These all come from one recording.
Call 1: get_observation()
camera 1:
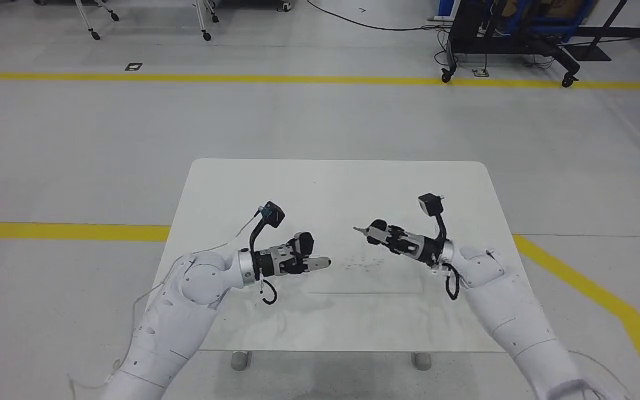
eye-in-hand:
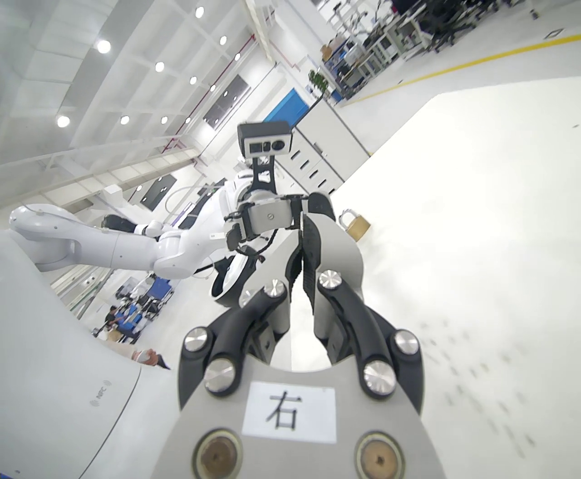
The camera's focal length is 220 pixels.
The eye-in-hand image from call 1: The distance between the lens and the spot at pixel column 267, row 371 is 6.6 cm.
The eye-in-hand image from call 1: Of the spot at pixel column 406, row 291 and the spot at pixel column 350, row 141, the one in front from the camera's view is the spot at pixel column 406, row 291.
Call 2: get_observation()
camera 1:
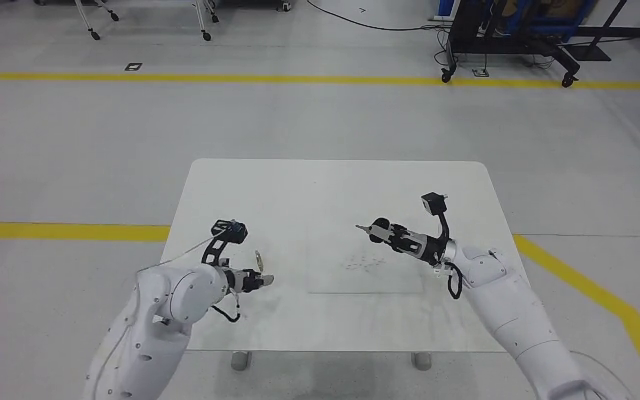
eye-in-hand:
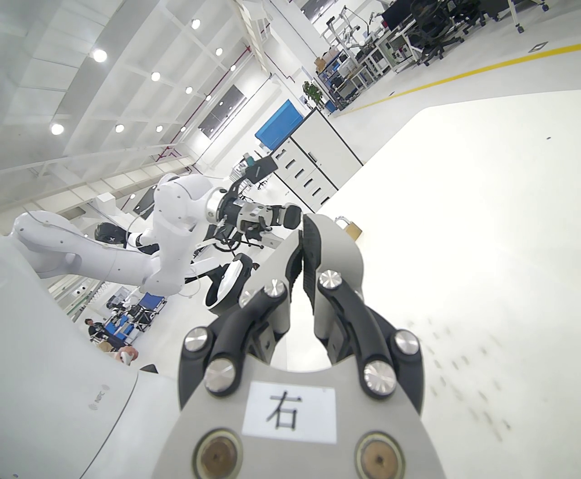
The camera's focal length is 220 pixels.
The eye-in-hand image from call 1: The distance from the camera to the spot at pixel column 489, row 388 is 15.8 cm.
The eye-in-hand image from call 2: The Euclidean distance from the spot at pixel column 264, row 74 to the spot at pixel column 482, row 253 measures 790.9 cm.
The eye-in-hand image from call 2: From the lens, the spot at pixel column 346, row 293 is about 9.1 cm away.
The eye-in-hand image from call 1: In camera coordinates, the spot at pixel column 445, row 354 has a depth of 20.1 cm.
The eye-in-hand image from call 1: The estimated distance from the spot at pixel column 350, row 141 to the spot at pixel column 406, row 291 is 218.6 cm.
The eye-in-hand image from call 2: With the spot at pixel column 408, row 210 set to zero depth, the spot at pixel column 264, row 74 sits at 613.6 cm.
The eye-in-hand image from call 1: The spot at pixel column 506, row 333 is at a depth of 17.3 cm.
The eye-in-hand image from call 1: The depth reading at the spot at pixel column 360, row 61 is 525.5 cm.
